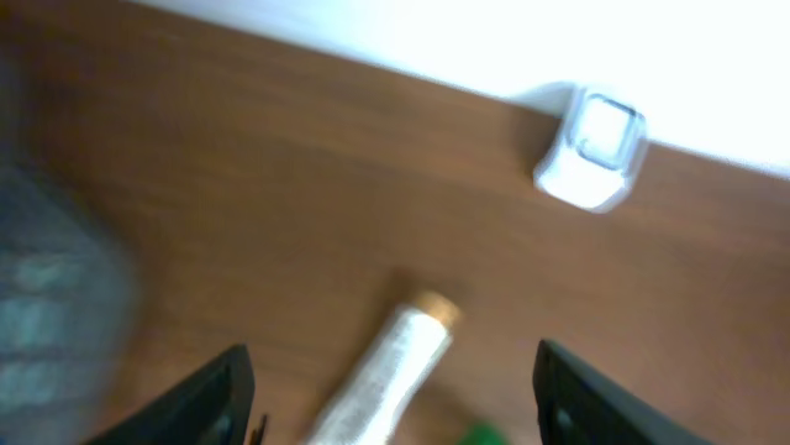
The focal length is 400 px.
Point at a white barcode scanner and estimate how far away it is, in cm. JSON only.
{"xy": [588, 168], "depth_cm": 48.3}
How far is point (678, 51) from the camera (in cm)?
47.0
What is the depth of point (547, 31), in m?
0.47
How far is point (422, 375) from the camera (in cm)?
42.7
